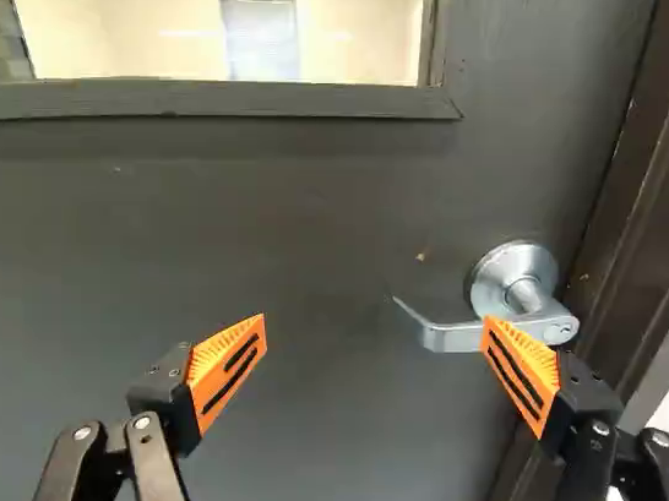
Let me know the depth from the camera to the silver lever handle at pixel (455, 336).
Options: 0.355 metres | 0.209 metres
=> 0.209 metres
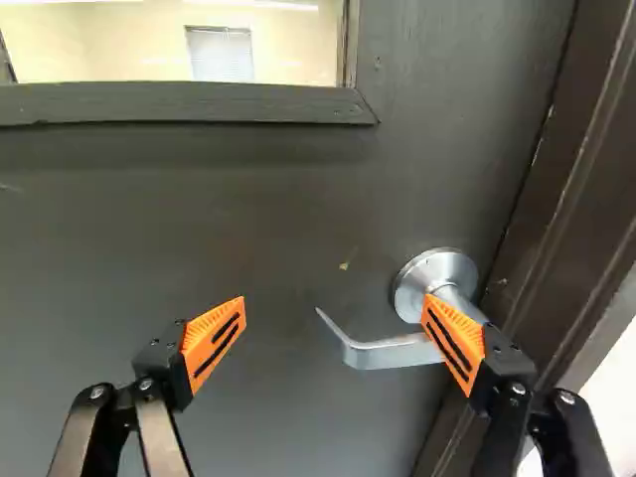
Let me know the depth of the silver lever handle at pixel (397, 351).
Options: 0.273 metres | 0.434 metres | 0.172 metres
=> 0.172 metres
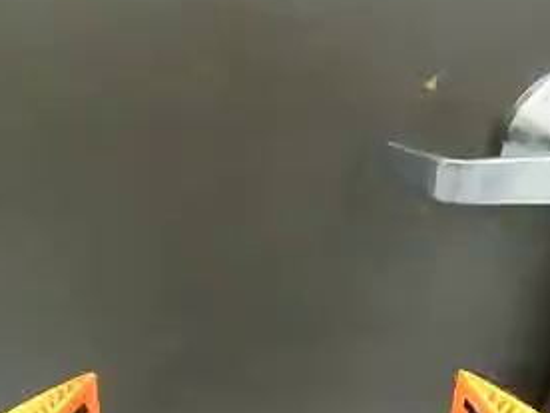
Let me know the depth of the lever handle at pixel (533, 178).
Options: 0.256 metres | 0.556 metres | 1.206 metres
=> 0.256 metres
